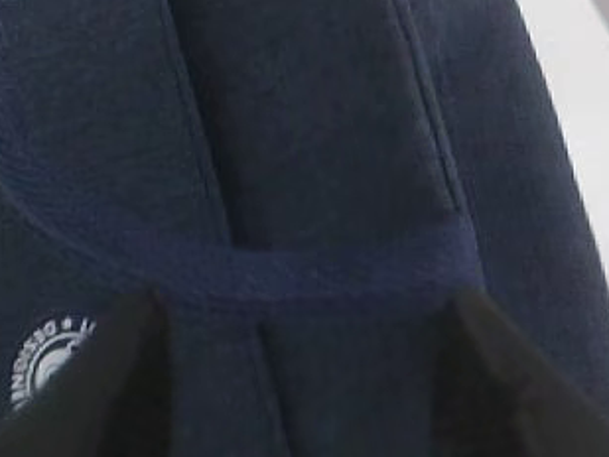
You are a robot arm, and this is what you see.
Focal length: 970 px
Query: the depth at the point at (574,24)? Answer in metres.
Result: I'd say 0.813 m.
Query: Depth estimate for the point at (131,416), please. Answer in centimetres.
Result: 9.7 cm.
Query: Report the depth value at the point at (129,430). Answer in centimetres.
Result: About 9.6 cm from the camera.
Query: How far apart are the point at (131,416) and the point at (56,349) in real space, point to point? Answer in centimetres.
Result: About 16.6 cm, straight-line.
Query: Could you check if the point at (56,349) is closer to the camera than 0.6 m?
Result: Yes.
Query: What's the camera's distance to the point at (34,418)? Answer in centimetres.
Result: About 9.0 cm from the camera.
